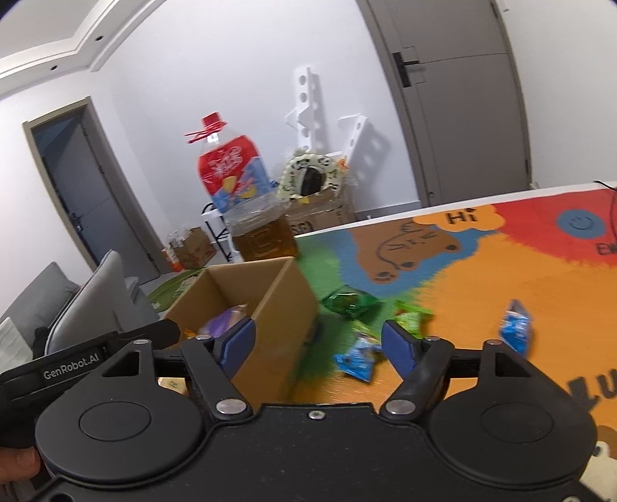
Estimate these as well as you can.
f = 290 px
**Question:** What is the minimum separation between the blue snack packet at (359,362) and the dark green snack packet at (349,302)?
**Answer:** Approx. 3.0cm.

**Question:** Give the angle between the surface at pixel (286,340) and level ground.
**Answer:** Approx. 85 degrees.

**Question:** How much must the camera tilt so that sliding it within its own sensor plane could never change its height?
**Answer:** Approx. 62 degrees.

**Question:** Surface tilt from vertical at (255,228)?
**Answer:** Approx. 0 degrees.

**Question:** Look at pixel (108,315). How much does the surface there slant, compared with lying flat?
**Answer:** Approx. 68 degrees.

